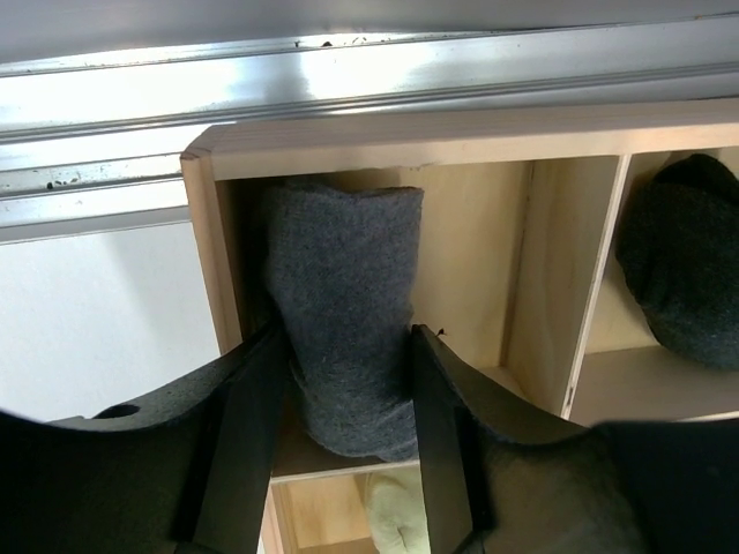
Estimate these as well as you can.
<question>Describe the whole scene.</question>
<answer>A gripper with two dark fingers reaches into a light wooden organizer divided into compartments. Dark grey fabric lies between the fingers, a darker bundle of cloth sits in the compartment to the right, and something pale yellowish is in the one below. Shiny metal rails run along the top of the view, with a white surface to the left.</answer>
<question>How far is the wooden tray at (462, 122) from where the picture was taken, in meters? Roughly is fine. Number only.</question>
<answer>0.13</answer>
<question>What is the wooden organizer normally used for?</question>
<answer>Storing and sorting small items</answer>
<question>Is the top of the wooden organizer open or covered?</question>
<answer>The top of the wooden organizer is open.</answer>
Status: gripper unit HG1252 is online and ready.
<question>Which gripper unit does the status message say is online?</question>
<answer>The gripper unit that is online is HG1252.</answer>
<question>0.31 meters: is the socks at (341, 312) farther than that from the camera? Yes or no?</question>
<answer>No</answer>
